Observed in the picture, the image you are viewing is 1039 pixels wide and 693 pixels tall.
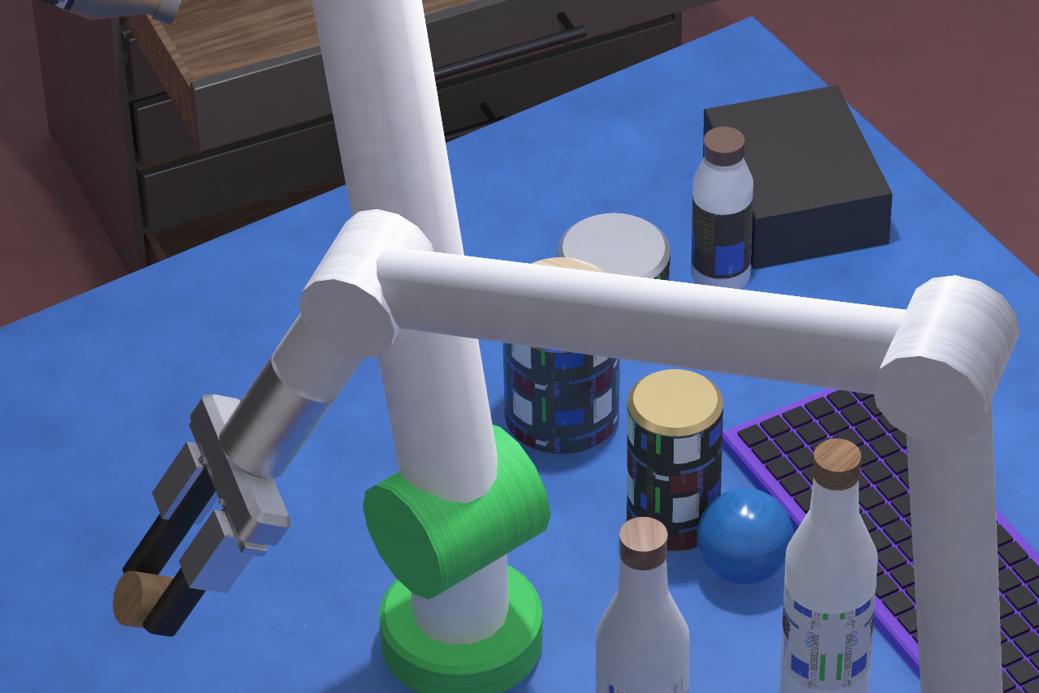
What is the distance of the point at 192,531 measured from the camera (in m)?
2.710

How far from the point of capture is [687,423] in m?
2.607

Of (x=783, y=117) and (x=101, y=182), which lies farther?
(x=101, y=182)

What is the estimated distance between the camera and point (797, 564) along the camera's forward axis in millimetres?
2477

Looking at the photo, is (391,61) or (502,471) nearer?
(391,61)

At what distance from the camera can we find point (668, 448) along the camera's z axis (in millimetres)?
2613

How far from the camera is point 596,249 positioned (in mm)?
2869

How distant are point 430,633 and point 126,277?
47.4 centimetres

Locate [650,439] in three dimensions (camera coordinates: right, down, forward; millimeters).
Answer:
(90, 64, 2614)

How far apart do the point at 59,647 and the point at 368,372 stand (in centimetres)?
33.9

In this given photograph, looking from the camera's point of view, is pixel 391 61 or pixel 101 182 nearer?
pixel 391 61

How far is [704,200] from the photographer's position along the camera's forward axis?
9.271ft

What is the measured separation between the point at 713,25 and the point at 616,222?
1251mm

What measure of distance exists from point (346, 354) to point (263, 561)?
0.557m

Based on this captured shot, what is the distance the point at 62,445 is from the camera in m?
2.775

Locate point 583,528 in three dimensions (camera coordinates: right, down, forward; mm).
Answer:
(45, 129, 2706)

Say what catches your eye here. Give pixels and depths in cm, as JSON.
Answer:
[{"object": "can", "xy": [674, 452], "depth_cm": 261.5}]

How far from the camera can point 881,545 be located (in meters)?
2.665
